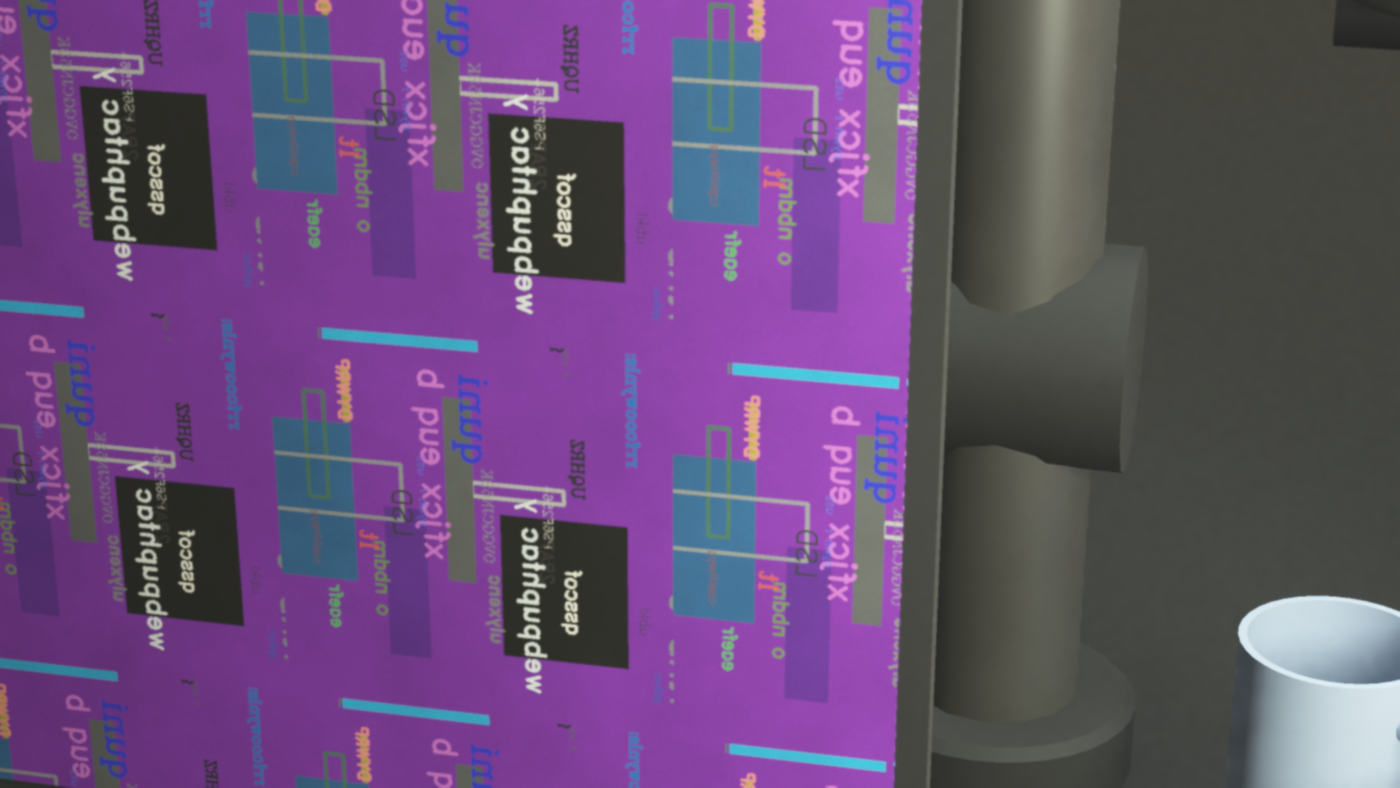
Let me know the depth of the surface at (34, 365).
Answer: Roughly 721 mm.
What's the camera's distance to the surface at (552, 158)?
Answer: Roughly 663 mm.
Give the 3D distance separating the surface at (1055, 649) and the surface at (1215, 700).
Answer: Roughly 126 mm.
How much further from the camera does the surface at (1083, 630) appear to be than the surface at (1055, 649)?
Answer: Roughly 151 mm.
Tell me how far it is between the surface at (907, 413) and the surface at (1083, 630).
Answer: Roughly 488 mm.
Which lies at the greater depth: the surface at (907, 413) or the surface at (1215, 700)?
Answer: The surface at (1215, 700).
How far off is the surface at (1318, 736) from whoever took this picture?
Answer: Roughly 897 mm.
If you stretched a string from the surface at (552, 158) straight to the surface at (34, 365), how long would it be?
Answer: Roughly 167 mm.
